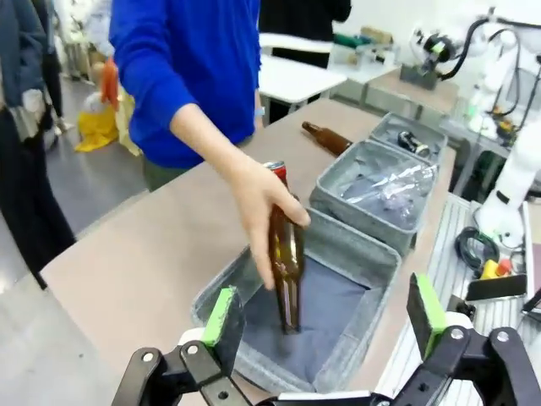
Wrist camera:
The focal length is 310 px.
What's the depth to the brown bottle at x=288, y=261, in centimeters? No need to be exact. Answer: around 38 centimeters
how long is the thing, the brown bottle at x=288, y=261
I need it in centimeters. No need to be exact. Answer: around 15 centimeters
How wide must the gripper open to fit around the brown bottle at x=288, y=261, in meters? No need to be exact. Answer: around 0.04 meters
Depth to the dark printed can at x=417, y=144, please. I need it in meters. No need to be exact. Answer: around 0.91 meters
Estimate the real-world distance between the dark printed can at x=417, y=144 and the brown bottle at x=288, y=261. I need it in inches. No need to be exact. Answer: around 30 inches
